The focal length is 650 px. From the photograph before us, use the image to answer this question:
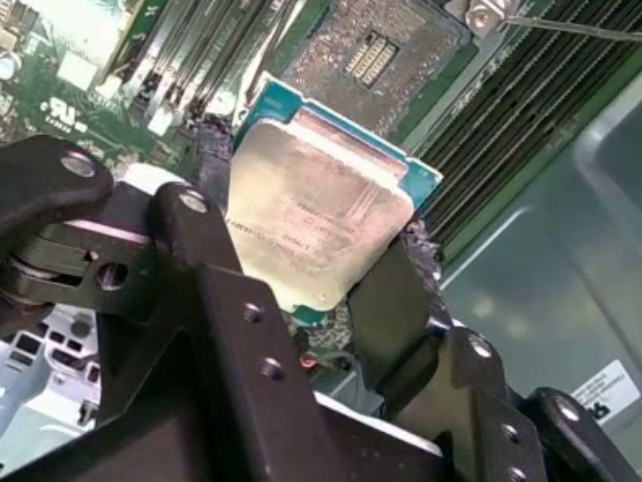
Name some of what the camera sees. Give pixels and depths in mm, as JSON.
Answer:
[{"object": "cpu", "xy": [329, 184], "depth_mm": 142}]

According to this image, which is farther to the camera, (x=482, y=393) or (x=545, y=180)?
(x=545, y=180)

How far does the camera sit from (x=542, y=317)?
245mm

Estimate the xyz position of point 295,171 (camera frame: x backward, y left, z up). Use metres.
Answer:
(-0.140, 0.006, 0.015)

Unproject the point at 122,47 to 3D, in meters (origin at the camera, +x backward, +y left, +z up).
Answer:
(-0.220, 0.069, 0.067)

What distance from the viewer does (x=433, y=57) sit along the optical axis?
0.255m

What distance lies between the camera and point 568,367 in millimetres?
222

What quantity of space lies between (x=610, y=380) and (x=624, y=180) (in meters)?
0.080

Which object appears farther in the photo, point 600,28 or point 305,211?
point 600,28

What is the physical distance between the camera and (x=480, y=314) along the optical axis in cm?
27.6

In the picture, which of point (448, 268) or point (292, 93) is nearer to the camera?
point (292, 93)

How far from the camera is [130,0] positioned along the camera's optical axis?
23.8cm

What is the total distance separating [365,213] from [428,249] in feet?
0.059

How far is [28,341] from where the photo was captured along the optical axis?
312 millimetres

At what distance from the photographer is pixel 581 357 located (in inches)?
8.66

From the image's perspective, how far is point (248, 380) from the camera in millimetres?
73

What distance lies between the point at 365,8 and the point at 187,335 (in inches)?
7.45

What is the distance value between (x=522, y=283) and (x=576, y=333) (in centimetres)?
4.0
